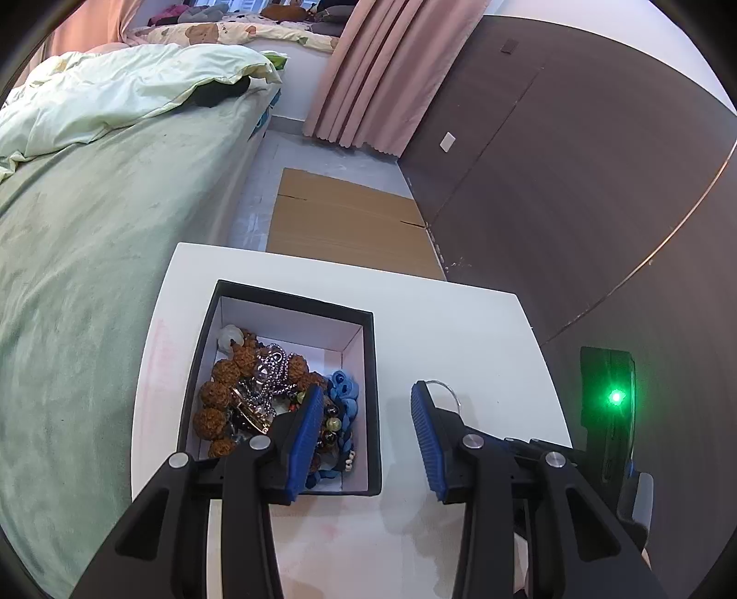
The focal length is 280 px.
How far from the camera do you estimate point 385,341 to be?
0.847ft

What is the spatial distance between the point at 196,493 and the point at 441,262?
118.1 cm

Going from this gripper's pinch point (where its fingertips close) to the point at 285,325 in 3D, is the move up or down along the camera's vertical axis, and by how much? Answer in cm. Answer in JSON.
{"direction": "up", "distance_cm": 2.8}

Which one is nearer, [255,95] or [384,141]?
[255,95]

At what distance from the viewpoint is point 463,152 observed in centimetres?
103.9

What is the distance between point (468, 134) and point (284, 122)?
102.6cm

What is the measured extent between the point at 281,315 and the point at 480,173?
106.7 centimetres

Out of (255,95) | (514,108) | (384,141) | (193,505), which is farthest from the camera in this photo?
(384,141)

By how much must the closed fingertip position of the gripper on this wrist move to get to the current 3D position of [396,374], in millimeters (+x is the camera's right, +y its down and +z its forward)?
(25, 16, 112)

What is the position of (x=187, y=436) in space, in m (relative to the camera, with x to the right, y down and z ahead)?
(-0.091, 0.061, 0.112)

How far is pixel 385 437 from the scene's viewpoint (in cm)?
20.7

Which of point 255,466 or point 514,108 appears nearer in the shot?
point 255,466

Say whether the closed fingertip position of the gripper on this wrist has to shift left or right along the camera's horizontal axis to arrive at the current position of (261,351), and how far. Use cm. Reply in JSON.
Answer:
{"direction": "left", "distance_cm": 6.9}

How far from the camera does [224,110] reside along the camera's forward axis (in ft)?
1.42

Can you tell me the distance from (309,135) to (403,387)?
1.55 meters

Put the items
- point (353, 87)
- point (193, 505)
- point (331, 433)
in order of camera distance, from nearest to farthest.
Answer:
1. point (193, 505)
2. point (331, 433)
3. point (353, 87)

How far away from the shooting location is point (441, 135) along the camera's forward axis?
1.18 m

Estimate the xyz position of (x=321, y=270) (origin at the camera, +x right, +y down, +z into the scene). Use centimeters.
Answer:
(-4.7, -4.5, 27.6)

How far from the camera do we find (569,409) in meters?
0.56

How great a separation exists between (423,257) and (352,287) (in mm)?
913

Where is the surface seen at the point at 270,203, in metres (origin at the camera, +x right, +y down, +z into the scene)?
(-0.376, -0.430, 0.981)

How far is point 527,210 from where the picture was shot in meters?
0.75

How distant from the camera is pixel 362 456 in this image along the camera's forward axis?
14.9cm

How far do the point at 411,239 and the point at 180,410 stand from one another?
113.8 centimetres

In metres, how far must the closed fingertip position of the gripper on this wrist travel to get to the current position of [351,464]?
0.07

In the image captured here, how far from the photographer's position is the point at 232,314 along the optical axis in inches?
7.06

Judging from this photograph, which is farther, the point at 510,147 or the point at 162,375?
the point at 510,147
